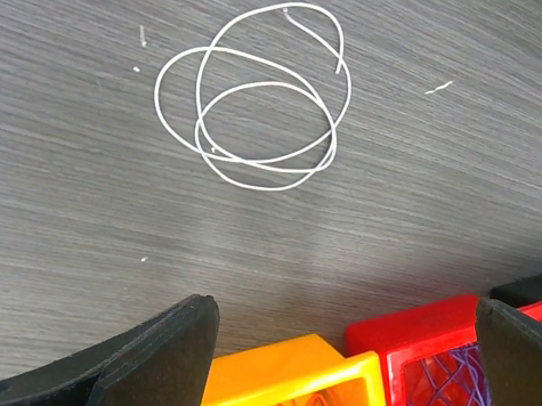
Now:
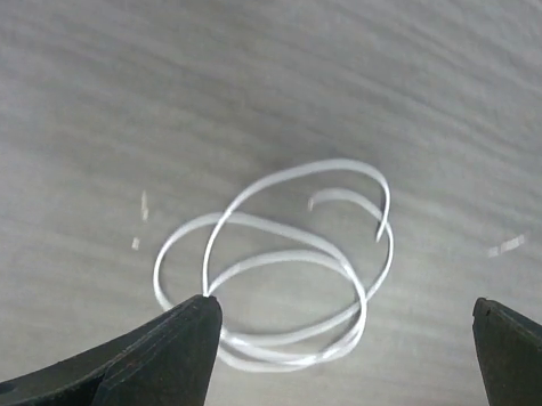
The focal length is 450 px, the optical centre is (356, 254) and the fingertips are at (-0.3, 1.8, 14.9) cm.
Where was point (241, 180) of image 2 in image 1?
[222, 17]
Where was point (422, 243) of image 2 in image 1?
[373, 80]
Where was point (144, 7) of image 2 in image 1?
out of view
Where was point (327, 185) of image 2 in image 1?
[292, 24]
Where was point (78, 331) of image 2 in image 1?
[87, 148]
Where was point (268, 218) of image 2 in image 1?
[247, 51]
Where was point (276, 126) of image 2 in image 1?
out of view
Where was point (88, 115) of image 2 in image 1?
out of view
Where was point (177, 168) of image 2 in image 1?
[168, 4]
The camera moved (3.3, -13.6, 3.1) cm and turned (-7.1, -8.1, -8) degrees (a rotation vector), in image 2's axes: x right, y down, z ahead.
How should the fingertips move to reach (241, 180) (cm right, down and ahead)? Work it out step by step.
Same point in image 1: (222, 17)
Lens distortion: small
Corrected for the turn = (222, 17) rotated by (7.1, 8.1, 8) degrees = (321, -65)
Disparity in y = -65 - 180 = -245 px
Pixels from centre = -65 - 254 = -319 px
Depth = (focal length * move down - pixels from centre * move ahead) / disparity = (450 * (-13.6) - (-319) * 3.1) / (-245) = (-6120 - (-988.9)) / (-245) = -5131.1 / (-245) = 20.9 cm
Right of the camera = (x - centre x) * depth / focal length = (241 - 356) * 20.9 / 450 = -5.3 cm
Down from the camera = (y - centre y) * depth / focal length = (180 - 254) * 20.9 / 450 = -3.4 cm
Offset = (right, down, depth) - fingertips = (-5.3, -3.4, 20.9) - (-0.3, 1.8, 14.9) = (-5.0, -5.2, 6.0) cm
Between the fingers? no
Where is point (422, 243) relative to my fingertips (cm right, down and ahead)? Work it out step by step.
Same point in image 1: (373, 80)
Lens distortion: small
Corrected for the turn = (373, 80) rotated by (7.1, 8.1, 8) degrees = (471, 17)
Disparity in y = 17 - 243 = -226 px
Pixels from centre = 17 - 254 = -237 px
Depth = (focal length * move down - pixels from centre * move ahead) / disparity = (450 * (-13.6) - (-237) * 3.1) / (-226) = (-6120 - (-734.7)) / (-226) = -5385.3 / (-226) = 23.8 cm
Right of the camera = (x - centre x) * depth / focal length = (422 - 356) * 23.8 / 450 = 3.5 cm
Down from the camera = (y - centre y) * depth / focal length = (243 - 254) * 23.8 / 450 = -0.6 cm
Offset = (right, down, depth) - fingertips = (3.5, -0.6, 23.8) - (-0.3, 1.8, 14.9) = (3.8, -2.4, 8.9) cm
Between the fingers? no
